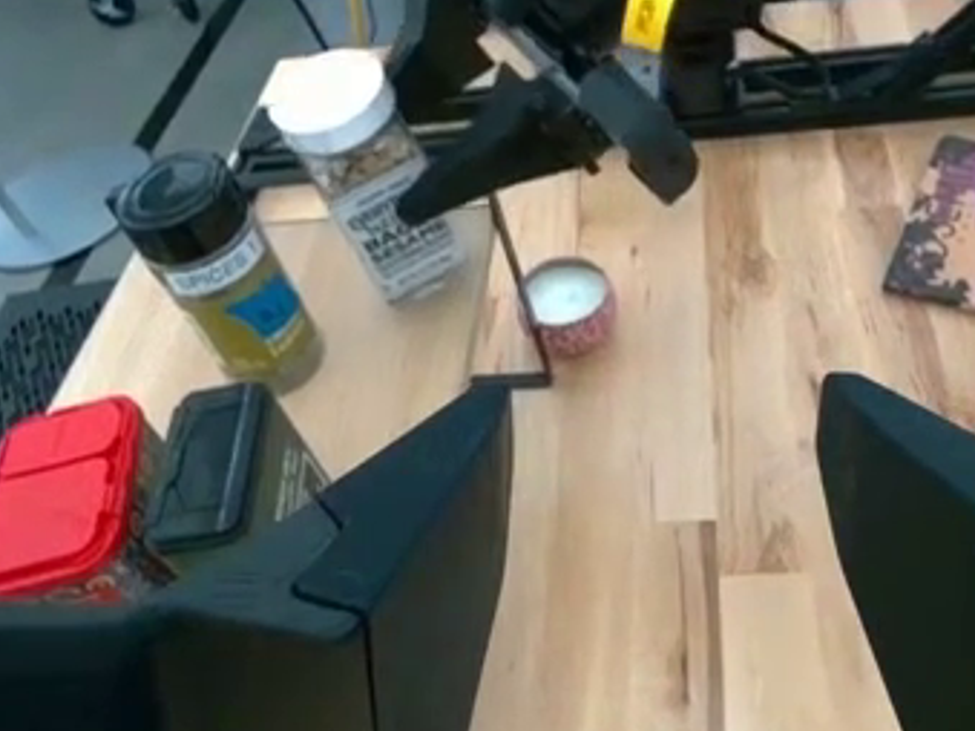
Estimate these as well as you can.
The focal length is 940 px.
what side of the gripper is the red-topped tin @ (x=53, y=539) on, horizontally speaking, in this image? left
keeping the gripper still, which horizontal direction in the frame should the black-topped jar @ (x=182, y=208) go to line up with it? right
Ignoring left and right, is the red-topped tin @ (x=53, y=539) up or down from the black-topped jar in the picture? down
